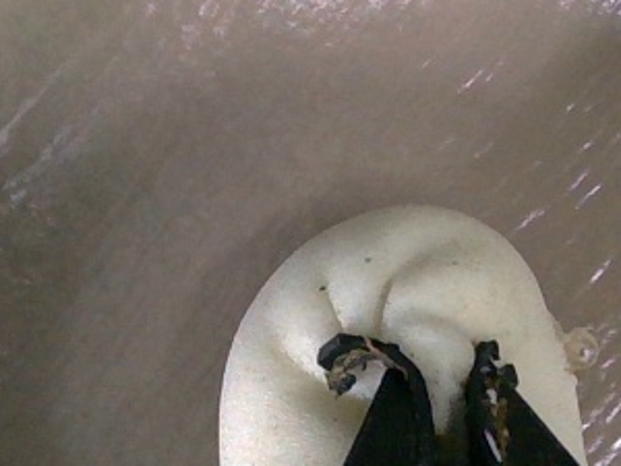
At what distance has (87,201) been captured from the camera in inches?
6.17

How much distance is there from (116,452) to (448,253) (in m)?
0.08

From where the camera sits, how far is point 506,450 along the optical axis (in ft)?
0.26

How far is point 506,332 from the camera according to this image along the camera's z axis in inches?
3.76

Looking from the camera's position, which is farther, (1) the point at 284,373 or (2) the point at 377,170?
(2) the point at 377,170

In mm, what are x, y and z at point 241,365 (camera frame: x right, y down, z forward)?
(-9, 17, 106)

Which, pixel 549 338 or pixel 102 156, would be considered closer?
pixel 549 338

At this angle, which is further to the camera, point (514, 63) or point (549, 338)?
point (514, 63)

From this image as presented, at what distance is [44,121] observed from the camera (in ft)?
0.51

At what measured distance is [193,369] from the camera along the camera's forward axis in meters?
0.15

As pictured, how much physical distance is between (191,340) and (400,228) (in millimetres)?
62

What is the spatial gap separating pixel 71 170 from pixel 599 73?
9.7cm

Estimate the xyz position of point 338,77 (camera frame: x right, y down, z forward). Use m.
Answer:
(0.005, -0.029, 0.153)

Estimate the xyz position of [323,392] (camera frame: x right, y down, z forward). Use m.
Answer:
(0.002, 0.019, 0.098)

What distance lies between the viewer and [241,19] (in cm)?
15.5

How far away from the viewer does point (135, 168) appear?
0.16 metres

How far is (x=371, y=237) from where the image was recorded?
0.10 meters

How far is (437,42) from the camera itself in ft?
0.49

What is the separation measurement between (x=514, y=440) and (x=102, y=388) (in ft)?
0.30

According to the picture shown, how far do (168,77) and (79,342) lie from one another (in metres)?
0.05
